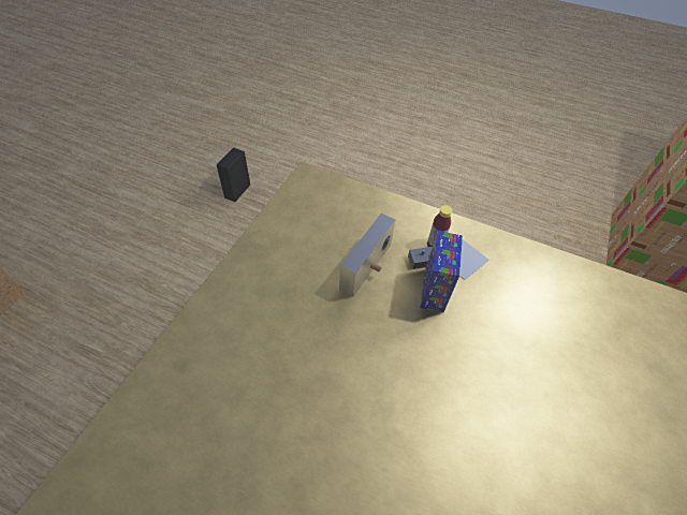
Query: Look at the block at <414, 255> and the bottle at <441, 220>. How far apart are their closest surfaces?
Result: Around 1.3 centimeters.
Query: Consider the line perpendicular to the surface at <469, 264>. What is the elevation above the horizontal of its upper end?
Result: Around 90 deg.
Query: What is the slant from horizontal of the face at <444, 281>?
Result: Around 90 deg.
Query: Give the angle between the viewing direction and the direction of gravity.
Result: Around 37 deg.
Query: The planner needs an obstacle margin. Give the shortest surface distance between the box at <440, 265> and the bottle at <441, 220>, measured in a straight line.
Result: Around 7.0 centimeters.
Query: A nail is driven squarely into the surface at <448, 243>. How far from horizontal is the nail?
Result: Around 90 deg.
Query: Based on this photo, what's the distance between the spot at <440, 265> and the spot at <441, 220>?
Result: Around 18.3 centimeters.
